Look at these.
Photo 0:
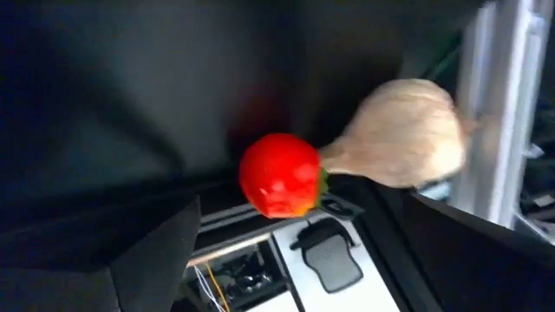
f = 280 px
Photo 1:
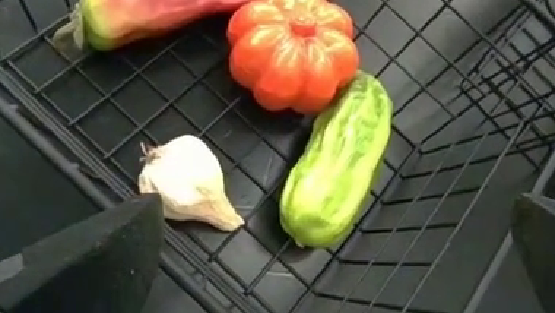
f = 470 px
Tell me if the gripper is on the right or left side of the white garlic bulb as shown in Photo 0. left
